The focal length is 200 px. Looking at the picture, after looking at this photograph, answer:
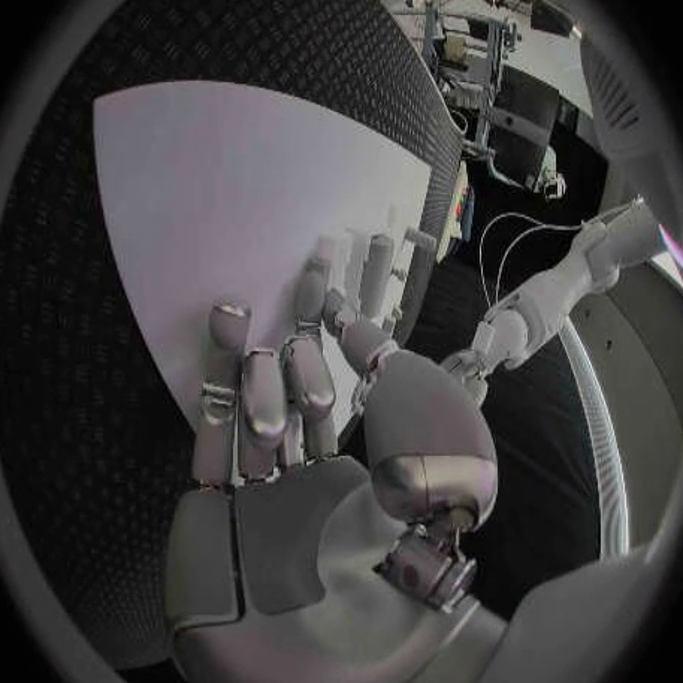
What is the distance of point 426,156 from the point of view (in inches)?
9.84

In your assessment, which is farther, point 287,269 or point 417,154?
point 417,154

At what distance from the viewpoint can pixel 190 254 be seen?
0.07 m

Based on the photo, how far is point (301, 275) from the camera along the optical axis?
132 mm

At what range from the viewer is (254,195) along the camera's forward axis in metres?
0.08

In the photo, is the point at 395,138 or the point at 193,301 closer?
the point at 193,301

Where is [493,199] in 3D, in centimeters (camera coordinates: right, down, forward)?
(139.4, -103.5, 134.9)

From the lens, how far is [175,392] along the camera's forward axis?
79 millimetres

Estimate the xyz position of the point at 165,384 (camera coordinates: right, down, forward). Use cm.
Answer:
(-8.9, 1.8, 7.7)

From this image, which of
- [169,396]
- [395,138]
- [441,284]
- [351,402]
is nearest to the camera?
[169,396]

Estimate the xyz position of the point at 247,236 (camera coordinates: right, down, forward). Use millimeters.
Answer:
(-46, -41, 87)

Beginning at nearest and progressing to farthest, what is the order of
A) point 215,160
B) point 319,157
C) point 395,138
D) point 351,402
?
1. point 215,160
2. point 319,157
3. point 395,138
4. point 351,402

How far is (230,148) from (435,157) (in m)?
0.38

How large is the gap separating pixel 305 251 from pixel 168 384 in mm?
102

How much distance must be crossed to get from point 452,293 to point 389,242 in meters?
1.47

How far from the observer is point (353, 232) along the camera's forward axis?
0.15m

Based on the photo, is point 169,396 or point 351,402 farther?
point 351,402

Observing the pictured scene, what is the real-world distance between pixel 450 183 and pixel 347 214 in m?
0.54

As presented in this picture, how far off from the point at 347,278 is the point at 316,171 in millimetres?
77

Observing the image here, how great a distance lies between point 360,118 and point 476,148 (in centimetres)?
112.9

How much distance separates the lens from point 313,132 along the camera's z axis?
0.09 metres

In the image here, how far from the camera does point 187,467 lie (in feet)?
0.34

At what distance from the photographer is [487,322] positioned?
346mm
